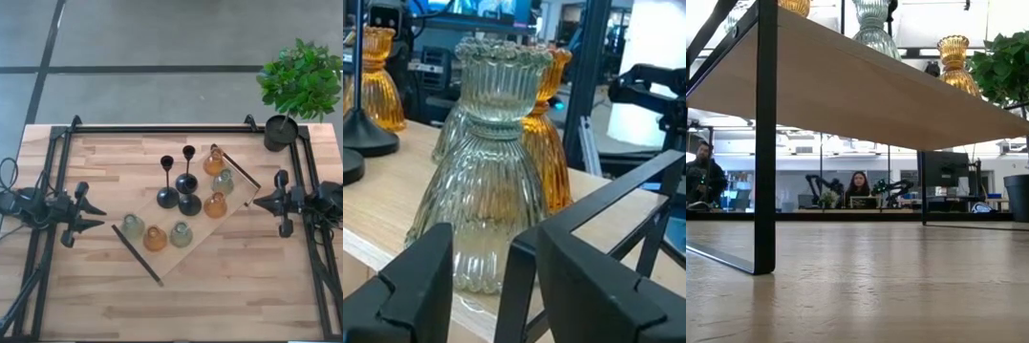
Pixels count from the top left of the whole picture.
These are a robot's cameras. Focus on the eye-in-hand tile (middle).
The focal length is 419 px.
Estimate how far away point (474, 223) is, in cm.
15.6
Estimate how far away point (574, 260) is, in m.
0.082
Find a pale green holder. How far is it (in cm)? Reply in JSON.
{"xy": [486, 190], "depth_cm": 15.7}
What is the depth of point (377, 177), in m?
0.273
